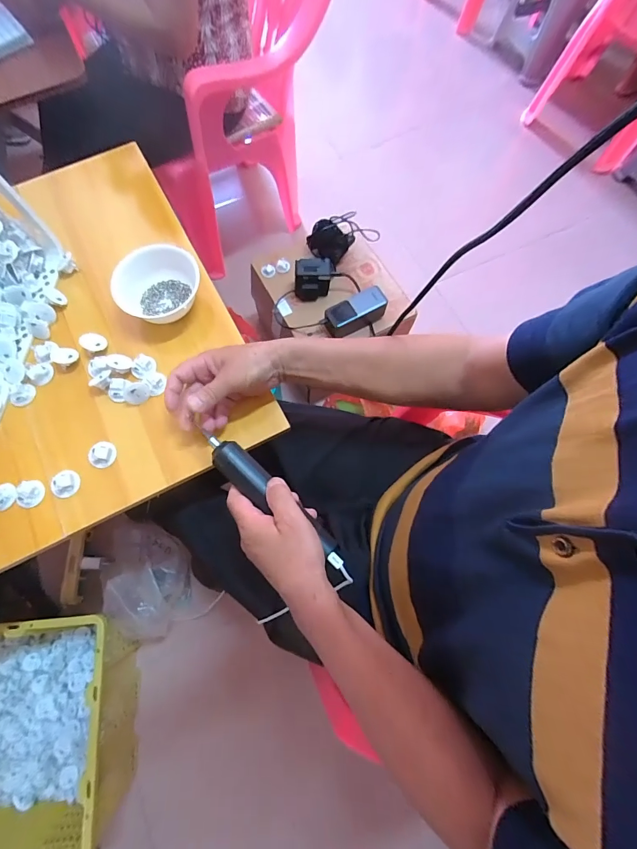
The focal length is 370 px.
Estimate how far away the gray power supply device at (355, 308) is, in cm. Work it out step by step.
Edges: (325, 328), (386, 297)
Real size: about 14.9 cm
Size in the image = sqrt((386 - 325)^2 + (328 - 297)^2) = 68 px
Distance from the camera = focal length * real size / size in the image = 370 * 14.9 / 68 = 81.1 cm
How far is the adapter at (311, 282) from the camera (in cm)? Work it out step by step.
Edges: (313, 257), (313, 301)
Real size: about 9.8 cm
Size in the image = 301 - 257 = 44 px
Distance from the camera = focal length * real size / size in the image = 370 * 9.8 / 44 = 82.4 cm
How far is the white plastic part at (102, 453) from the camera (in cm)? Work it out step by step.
Edges: (87, 455), (117, 455)
Real size: about 3.7 cm
Size in the image = 117 - 87 = 30 px
Distance from the camera = focal length * real size / size in the image = 370 * 3.7 / 30 = 45.6 cm
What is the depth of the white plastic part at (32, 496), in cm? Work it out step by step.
Edges: (16, 493), (45, 493)
Real size: about 3.6 cm
Size in the image = 45 - 16 = 29 px
Distance from the camera = focal length * real size / size in the image = 370 * 3.6 / 29 = 45.9 cm
